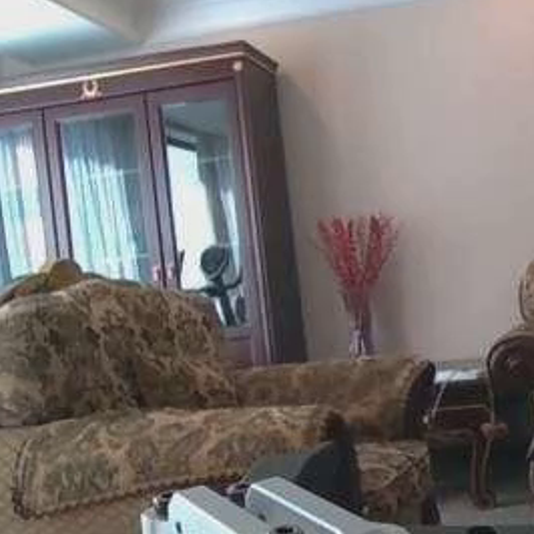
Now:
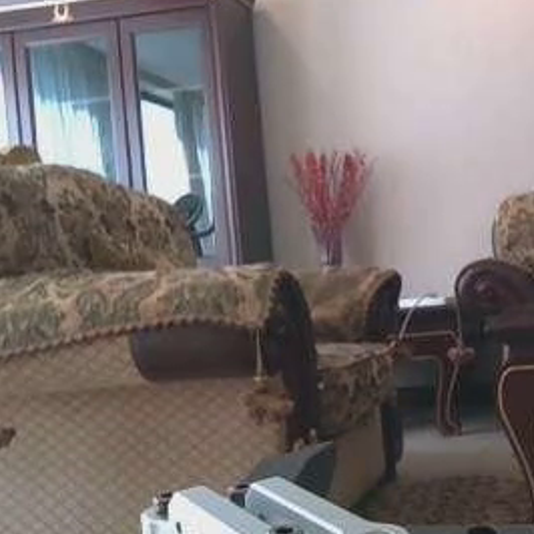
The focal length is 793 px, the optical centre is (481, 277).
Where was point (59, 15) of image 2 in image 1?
[88, 90]
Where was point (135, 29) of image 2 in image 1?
[162, 101]
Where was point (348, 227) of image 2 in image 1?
[376, 289]
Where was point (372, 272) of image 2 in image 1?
[407, 364]
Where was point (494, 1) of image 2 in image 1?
[516, 60]
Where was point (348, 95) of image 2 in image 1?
[372, 157]
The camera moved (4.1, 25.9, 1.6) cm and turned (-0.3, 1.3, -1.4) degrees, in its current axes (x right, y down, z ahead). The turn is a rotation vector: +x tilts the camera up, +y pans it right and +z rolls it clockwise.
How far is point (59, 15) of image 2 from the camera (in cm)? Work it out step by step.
In image 1: (88, 90)
Lens distortion: small
Without the rotation = (88, 90) rotated by (0.3, -1.3, 1.4) degrees = (70, 74)
Disparity in y = 74 - 15 = 59 px
Pixels from centre = 74 - 277 = -203 px
Depth = (focal length * move down - pixels from centre * move ahead) / disparity = (793 * 25.9 - (-203) * 1.6) / 59 = (20538.7 - (-324.8)) / 59 = 20863.5 / 59 = 353.6 cm
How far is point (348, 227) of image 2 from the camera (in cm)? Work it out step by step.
In image 1: (376, 289)
Lens distortion: small
Without the rotation = (376, 289) rotated by (0.3, -1.3, 1.4) degrees = (357, 282)
Disparity in y = 282 - 227 = 55 px
Pixels from centre = 282 - 277 = 5 px
Depth = (focal length * move down - pixels from centre * move ahead) / disparity = (793 * 25.9 - 5 * 1.6) / 55 = (20538.7 - 8) / 55 = 20530.7 / 55 = 373.3 cm
